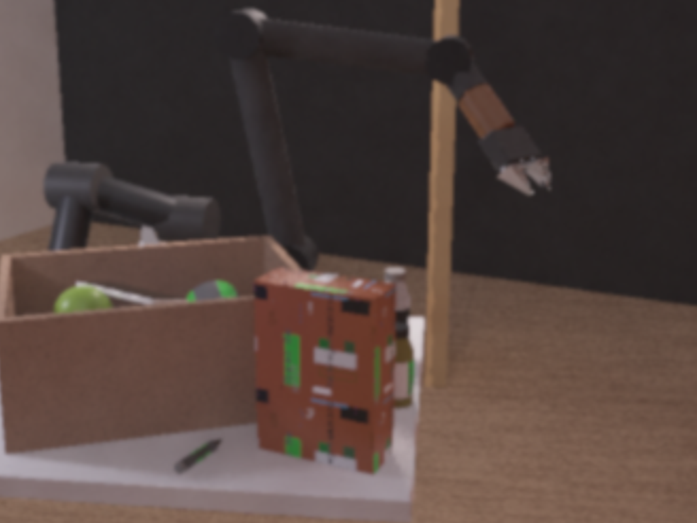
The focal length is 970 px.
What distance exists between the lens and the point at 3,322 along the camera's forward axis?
1131 millimetres

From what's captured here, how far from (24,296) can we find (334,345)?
0.553 m

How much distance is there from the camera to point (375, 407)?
3.648 feet

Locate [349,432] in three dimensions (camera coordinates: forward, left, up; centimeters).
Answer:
(113.4, -0.1, -19.8)

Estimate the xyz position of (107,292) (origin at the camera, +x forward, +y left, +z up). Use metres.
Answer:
(1.340, 0.335, -0.043)

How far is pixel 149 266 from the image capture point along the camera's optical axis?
4.793 ft

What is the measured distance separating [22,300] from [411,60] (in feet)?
2.275

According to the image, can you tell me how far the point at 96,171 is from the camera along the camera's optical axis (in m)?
1.513

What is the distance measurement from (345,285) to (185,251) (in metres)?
0.432

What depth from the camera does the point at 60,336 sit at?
1.156 metres

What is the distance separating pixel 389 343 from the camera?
1.132 meters

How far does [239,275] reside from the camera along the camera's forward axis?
1.507 meters

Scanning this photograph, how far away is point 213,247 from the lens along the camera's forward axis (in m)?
1.483

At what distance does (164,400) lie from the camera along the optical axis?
1.217 metres

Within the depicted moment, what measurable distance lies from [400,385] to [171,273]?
40.8 centimetres

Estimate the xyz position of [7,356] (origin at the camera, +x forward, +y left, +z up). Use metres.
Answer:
(1.143, 0.404, -0.112)
